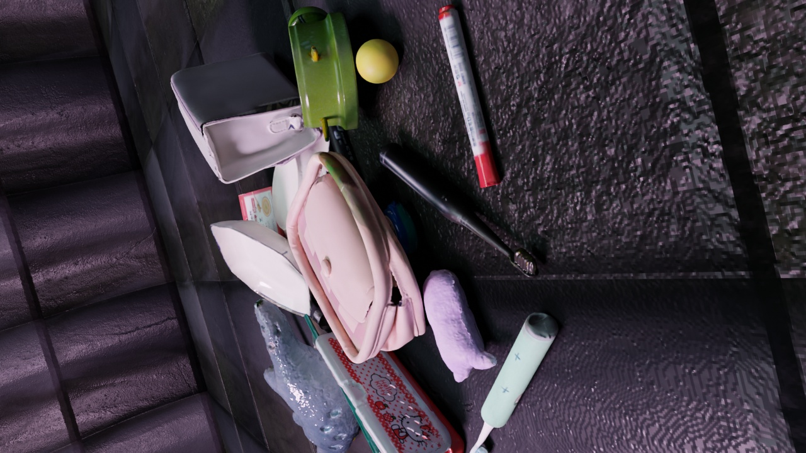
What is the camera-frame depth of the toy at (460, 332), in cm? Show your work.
Opposite edges: (431, 271), (479, 369)
Physical size parallel to the image plane ≈ 10.3 cm
Size in pixels = sqrt((479 - 431)^2 + (369 - 271)^2) = 109 px
Focal length ≈ 580 px
Depth = focal length * physical size / size in pixels = 580 * 10.3 / 109 = 54.8 cm
